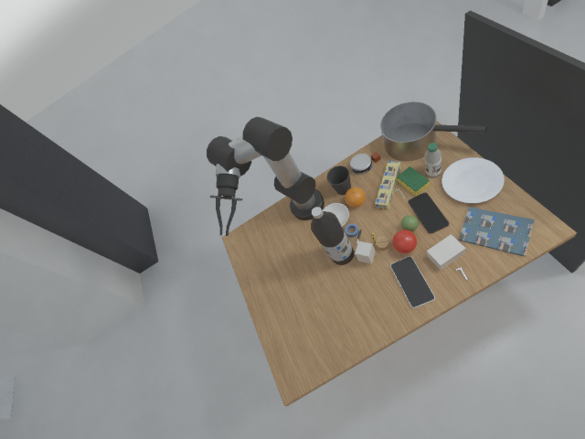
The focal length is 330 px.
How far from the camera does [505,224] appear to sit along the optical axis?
103.3cm

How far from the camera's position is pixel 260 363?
5.715ft

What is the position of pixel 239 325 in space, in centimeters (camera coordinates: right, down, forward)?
(-30.0, 60.4, 189.0)

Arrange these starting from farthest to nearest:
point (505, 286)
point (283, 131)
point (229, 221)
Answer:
point (505, 286)
point (229, 221)
point (283, 131)

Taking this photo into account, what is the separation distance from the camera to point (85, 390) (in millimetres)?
2061

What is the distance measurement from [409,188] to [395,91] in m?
1.388

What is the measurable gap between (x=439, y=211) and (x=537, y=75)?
1.639 ft

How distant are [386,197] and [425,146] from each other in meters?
0.242

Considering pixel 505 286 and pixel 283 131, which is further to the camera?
pixel 505 286

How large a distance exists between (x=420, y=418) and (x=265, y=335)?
0.796m

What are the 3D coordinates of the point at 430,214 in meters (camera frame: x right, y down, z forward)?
(0.477, -0.017, 1.139)

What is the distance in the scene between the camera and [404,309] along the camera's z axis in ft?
3.382

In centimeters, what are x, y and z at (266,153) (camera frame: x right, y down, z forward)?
(-7.7, -19.6, 97.9)

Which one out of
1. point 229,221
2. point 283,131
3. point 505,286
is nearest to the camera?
point 283,131

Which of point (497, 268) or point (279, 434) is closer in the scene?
point (497, 268)

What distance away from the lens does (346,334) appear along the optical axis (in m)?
1.058

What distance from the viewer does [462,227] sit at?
1.088m

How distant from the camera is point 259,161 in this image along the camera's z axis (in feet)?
8.133

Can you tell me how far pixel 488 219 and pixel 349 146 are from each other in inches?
50.84

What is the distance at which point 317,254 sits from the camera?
123.2cm

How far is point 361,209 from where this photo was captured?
1.256m

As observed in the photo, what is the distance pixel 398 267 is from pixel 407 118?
2.073 feet
